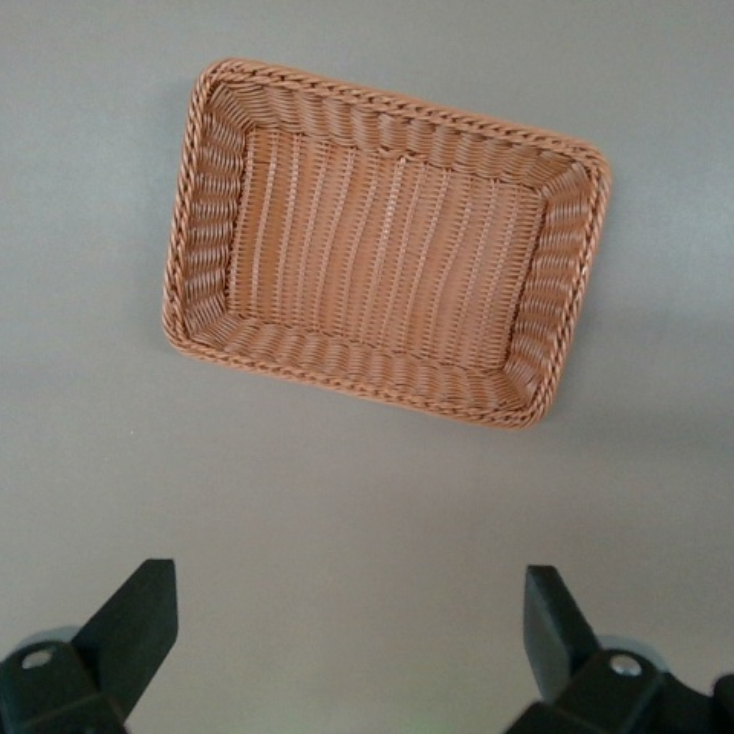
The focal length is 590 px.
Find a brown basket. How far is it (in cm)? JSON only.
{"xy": [378, 245], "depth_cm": 54.6}
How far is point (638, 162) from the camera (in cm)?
53.1
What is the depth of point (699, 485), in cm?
59.4
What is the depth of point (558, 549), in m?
0.611
